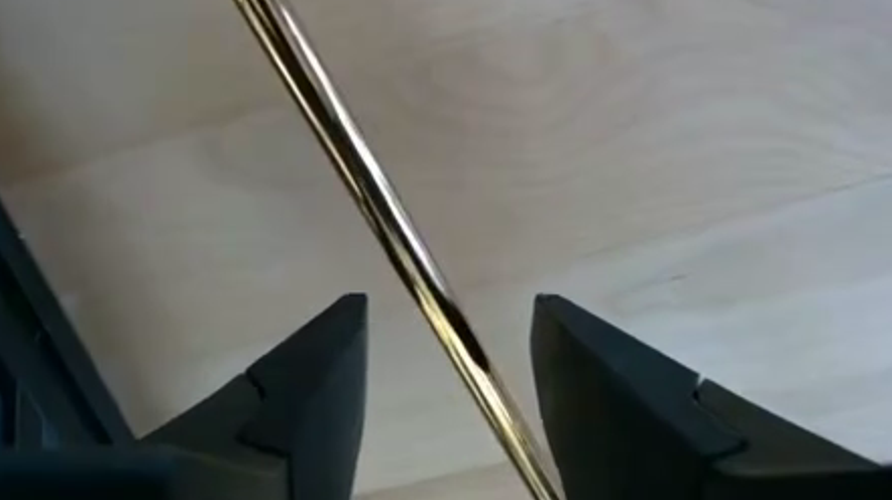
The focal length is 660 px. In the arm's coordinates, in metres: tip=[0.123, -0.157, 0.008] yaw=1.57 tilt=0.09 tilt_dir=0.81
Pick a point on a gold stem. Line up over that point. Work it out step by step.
Gold stem: at (509, 432)
Spot straight below the gripper: (432, 264)
Gap right in the image: about 0.018 m
Gap up in the image: about -0.042 m
Image right, in the arm's axes = (cos(yaw), sin(yaw)) = (cos(1.57), sin(1.57)) = (0.001, 1.000)
Image up, in the arm's axes = (-sin(yaw), cos(yaw)) = (-1.000, 0.001)
Move = gap right * image right + gap up * image up = 0.018 * (0.001, 1.000) + (-0.042) * (-1.000, 0.001) = (0.042, 0.018) m
Goal = tip + move = (0.123, -0.157) + (0.042, 0.018) = (0.165, -0.139) m
Distance to move = sqrt(0.042^2 + 0.018^2) = 0.046 m
Lined up before the move (within 0.02 m)? 0.046 >= 0.02, so no
